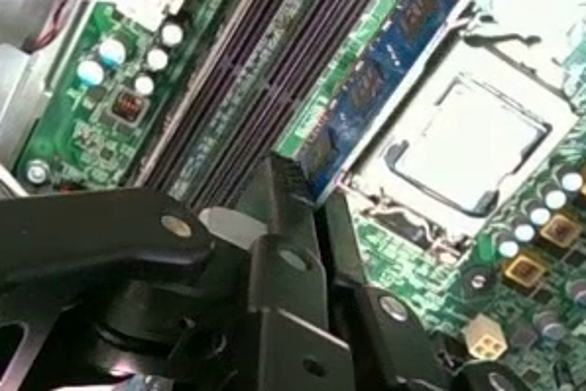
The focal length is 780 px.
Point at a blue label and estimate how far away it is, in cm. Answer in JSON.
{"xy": [396, 52], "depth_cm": 22.9}
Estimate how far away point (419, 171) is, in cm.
24.5
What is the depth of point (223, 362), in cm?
11.0
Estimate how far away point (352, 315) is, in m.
0.128
